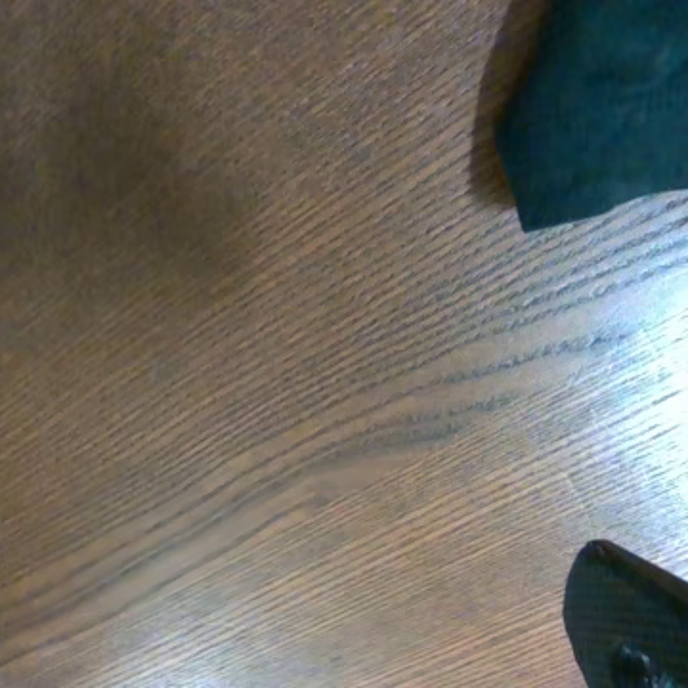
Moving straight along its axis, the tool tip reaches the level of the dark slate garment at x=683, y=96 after 0.080 m.
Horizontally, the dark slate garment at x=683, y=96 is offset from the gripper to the right.
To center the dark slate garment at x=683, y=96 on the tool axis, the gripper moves 0.092 m to the right and 0.064 m up.
